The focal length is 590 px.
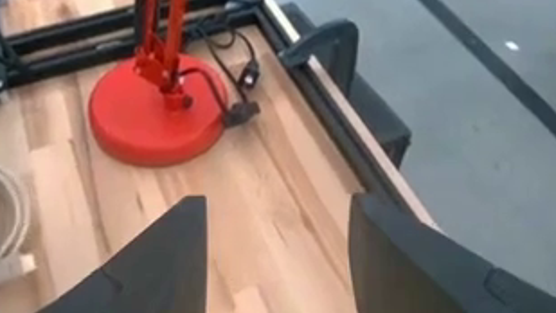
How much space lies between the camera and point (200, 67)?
63.2cm

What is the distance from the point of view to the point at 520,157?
1.72 metres

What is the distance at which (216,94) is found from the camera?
0.59 metres

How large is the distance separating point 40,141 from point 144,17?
188mm

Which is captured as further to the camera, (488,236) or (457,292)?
(488,236)

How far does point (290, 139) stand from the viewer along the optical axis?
60.6 centimetres

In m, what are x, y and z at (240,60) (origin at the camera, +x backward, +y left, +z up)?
(-0.675, 0.045, 0.113)

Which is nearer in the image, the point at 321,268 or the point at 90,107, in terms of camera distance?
the point at 321,268

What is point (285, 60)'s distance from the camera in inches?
25.57

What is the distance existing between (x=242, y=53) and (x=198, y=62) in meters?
0.07

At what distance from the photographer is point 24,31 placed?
673 millimetres

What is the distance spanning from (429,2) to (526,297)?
2264mm

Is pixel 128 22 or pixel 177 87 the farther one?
pixel 128 22

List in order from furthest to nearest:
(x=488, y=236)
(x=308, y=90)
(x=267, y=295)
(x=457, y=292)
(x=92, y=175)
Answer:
(x=488, y=236) > (x=308, y=90) > (x=92, y=175) > (x=267, y=295) > (x=457, y=292)

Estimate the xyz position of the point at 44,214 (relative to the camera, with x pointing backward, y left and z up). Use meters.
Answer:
(-0.536, 0.221, -0.055)

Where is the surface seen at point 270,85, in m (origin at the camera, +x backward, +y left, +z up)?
(-0.655, 0.010, 0.080)

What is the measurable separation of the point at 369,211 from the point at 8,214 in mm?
510

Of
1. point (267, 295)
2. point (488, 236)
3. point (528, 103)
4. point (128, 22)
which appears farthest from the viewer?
point (528, 103)

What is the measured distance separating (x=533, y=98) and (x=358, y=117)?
1447 millimetres

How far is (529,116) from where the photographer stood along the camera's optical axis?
1.82m

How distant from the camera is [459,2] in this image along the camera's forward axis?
2.19 meters

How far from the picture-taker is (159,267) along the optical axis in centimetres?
7.3

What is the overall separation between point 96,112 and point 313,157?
0.23m
